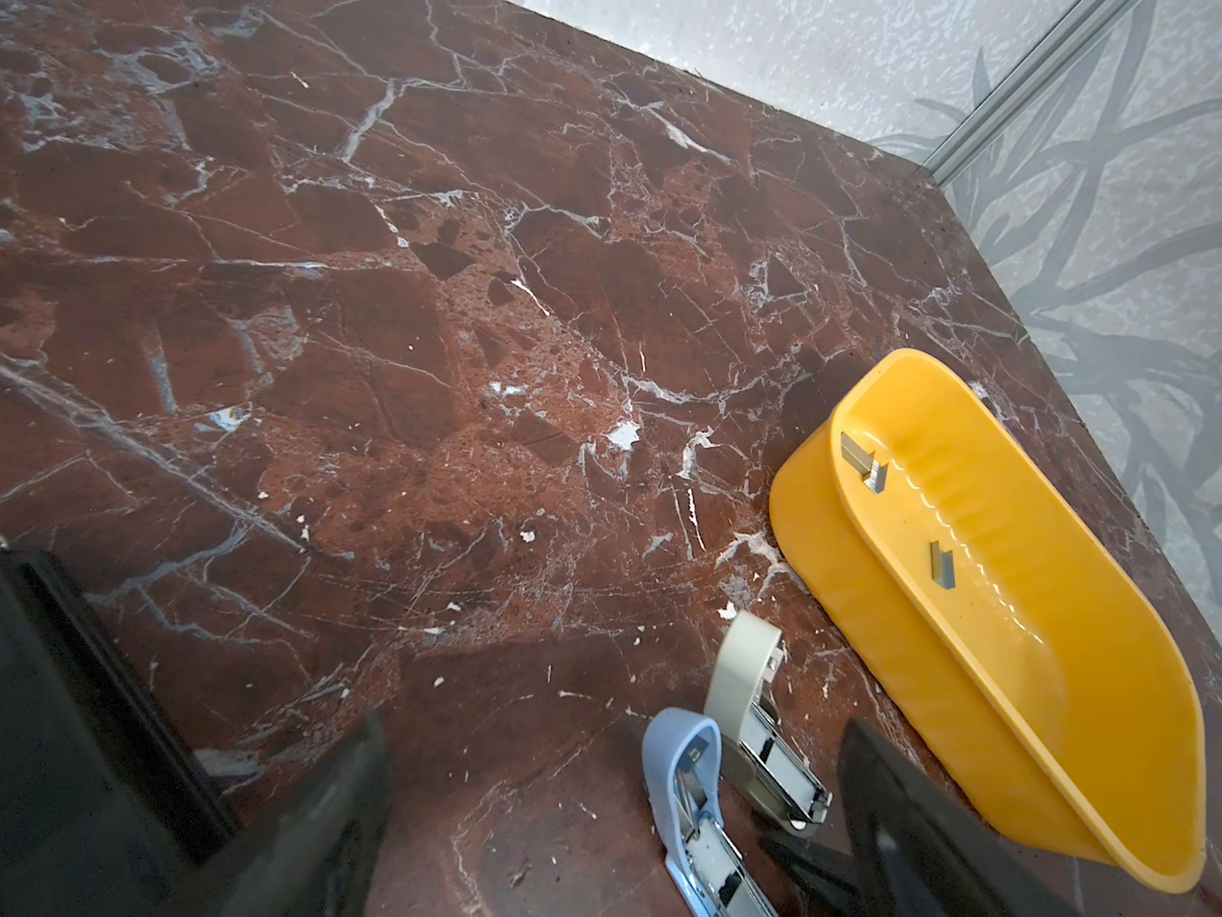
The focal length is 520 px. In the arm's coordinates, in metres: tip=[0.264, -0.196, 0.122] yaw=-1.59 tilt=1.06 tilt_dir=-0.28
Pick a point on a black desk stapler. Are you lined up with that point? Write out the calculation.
Black desk stapler: pixel (1, 690)
Spot straight below the gripper: (472, 769)
Error right in the picture ≈ -0.116 m
Error up in the picture ≈ 0.015 m
Picture right, in the arm's axes = (cos(yaw), sin(yaw)) = (cos(-1.59), sin(-1.59)) = (-0.019, -1.000)
Picture up, in the arm's axes = (-sin(yaw), cos(yaw)) = (1.000, -0.019)
Move = error right · picture right + error up · picture up = -0.116 · (-0.019, -1.000) + 0.015 · (1.000, -0.019) = (0.017, 0.116) m
Target = tip + move = (0.264, -0.196) + (0.017, 0.116) = (0.281, -0.080) m
Length of the move = √(0.017² + 0.116²) = 0.117 m
Lined up (within 0.02 m)? 0.117 ≥ 0.02, so no
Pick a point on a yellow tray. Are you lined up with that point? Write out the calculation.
Yellow tray: pixel (913, 365)
Spot straight below the gripper: (472, 769)
Error right in the picture ≈ 0.226 m
Error up in the picture ≈ 0.197 m
Picture right, in the arm's axes = (cos(yaw), sin(yaw)) = (cos(-1.59), sin(-1.59)) = (-0.019, -1.000)
Picture up, in the arm's axes = (-sin(yaw), cos(yaw)) = (1.000, -0.019)
Move = error right · picture right + error up · picture up = 0.226 · (-0.019, -1.000) + 0.197 · (1.000, -0.019) = (0.193, -0.230) m
Target = tip + move = (0.264, -0.196) + (0.193, -0.230) = (0.457, -0.426) m
Length of the move = √(0.193² + (-0.230)²) = 0.300 m
Lined up (within 0.02 m)? 0.300 ≥ 0.02, so no
